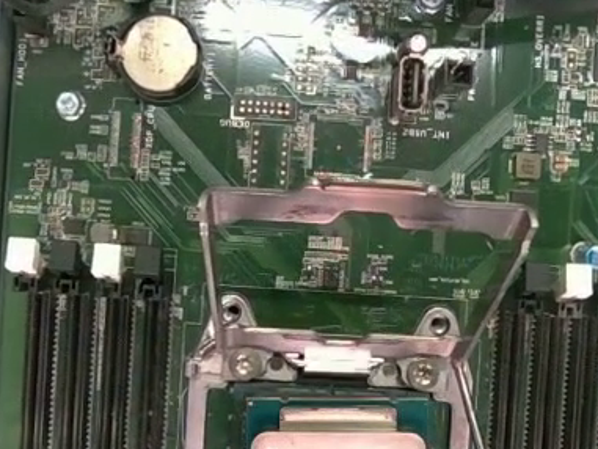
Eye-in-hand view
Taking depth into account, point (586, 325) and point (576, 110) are 2 inches apart.
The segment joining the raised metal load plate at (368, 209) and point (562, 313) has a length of 2 inches.
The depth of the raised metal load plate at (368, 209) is 7 inches.
